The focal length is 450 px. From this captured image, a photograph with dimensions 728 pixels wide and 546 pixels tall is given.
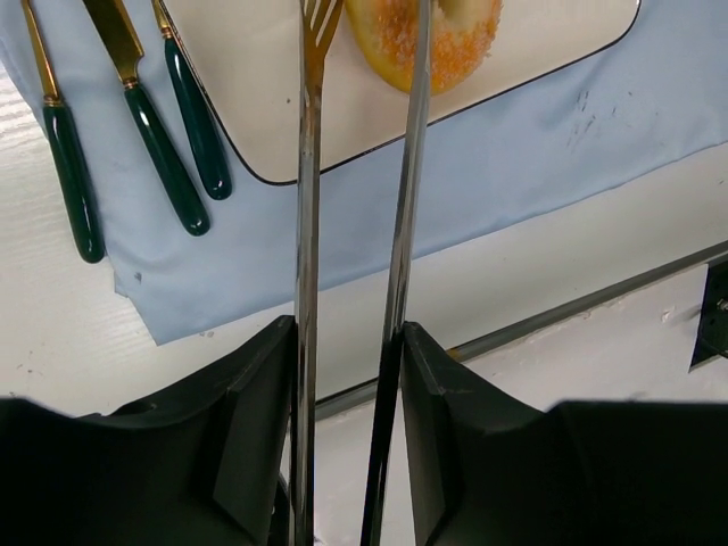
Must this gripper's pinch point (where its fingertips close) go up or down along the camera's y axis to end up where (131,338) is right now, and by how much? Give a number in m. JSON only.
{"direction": "down", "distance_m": 0.021}

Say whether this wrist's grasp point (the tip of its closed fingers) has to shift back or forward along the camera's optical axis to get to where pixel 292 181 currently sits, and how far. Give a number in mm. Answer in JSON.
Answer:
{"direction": "forward", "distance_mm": 90}

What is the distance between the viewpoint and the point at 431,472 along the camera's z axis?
0.077 m

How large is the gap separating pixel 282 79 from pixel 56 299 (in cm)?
17.7

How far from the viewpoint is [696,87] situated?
317 millimetres

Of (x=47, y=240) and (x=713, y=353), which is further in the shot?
(x=713, y=353)

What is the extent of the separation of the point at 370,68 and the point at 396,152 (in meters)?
0.053

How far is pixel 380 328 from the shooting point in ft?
1.062

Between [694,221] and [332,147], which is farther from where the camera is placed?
[694,221]

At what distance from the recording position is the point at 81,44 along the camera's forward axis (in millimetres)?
206

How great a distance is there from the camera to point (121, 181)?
0.768ft

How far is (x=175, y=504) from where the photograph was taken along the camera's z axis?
62 mm

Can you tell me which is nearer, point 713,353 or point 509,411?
point 509,411

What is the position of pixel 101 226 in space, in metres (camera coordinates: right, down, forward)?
(-0.142, -0.027, 0.240)

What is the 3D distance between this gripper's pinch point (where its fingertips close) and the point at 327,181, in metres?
0.138

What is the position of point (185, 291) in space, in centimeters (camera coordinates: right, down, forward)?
(-10.7, 0.9, 26.8)

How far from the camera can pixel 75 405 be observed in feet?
0.916

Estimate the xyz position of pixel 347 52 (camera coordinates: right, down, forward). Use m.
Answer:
(-0.009, -0.116, 0.230)

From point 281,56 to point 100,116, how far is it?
9.5 cm

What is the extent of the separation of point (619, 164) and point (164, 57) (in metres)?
0.303

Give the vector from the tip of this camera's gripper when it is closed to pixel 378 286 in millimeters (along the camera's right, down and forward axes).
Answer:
(16, -11, 159)

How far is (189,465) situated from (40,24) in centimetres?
22.9

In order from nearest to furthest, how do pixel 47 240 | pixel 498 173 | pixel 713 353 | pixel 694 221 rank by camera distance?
pixel 47 240
pixel 498 173
pixel 694 221
pixel 713 353

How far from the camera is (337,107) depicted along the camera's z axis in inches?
9.30

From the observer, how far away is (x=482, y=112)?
275 millimetres

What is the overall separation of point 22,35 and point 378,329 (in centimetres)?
25.2

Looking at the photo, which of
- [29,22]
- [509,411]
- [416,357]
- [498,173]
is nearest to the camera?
[509,411]
